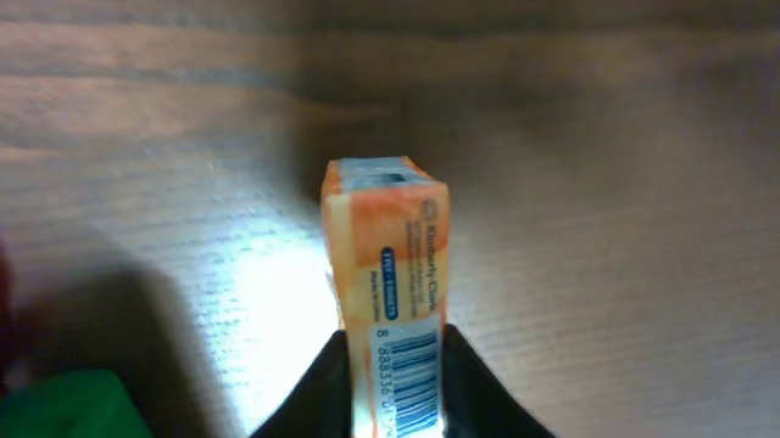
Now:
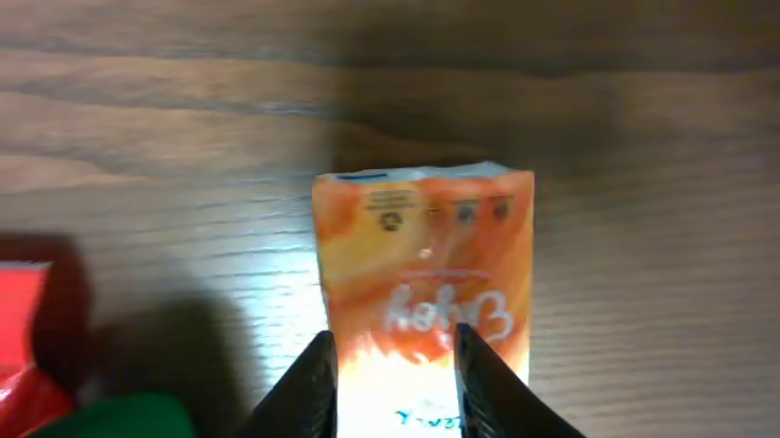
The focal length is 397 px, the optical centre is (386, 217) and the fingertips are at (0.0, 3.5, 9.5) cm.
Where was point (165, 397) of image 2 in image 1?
[100, 372]
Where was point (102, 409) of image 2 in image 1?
[30, 392]
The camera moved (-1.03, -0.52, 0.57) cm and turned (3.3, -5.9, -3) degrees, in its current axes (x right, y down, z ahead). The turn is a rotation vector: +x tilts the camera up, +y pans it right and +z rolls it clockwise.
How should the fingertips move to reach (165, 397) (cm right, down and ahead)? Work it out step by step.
Same point in image 1: (100, 372)
Lens distortion: small
Corrected for the turn = (100, 372) rotated by (-3.3, 5.9, 3) degrees = (145, 374)
Disparity in y = 374 - 397 = -23 px
Pixels from centre = 374 - 217 = 157 px
Depth = (focal length * move down - pixels from centre * move ahead) / disparity = (397 * (-0.52) - 157 * 0.57) / (-23) = (-206.44 - 89.49) / (-23) = -295.93 / (-23) = 12.9 cm
Right of the camera = (x - centre x) * depth / focal length = (165 - 386) * 12.9 / 397 = -7.2 cm
Down from the camera = (y - centre y) * depth / focal length = (397 - 217) * 12.9 / 397 = 5.8 cm
From the fingertips = (right, down, depth) - fingertips = (-7.2, 5.8, 12.9) - (0.0, 3.5, 9.5) = (-7.2, 2.3, 3.4) cm
Between the fingers? no
